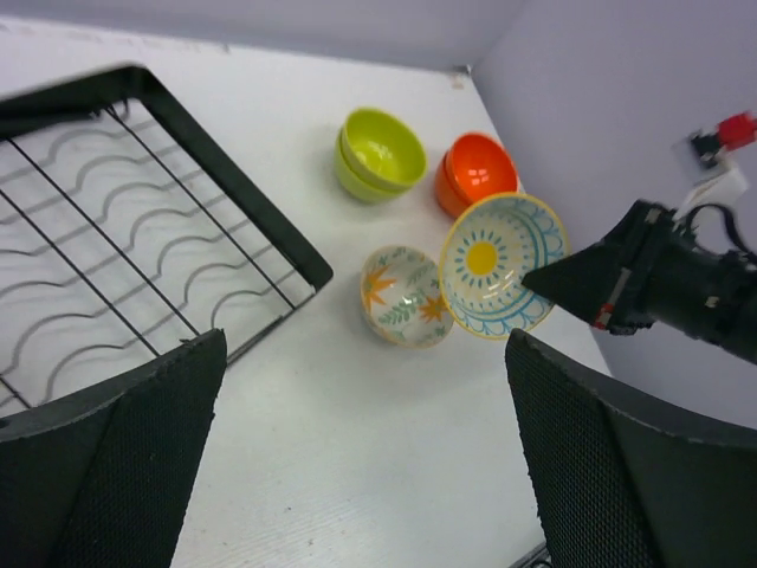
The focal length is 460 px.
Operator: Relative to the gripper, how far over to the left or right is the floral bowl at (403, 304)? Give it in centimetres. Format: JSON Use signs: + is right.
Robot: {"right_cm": 3.1}
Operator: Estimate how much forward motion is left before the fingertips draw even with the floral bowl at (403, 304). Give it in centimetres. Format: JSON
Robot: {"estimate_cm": 27.5}
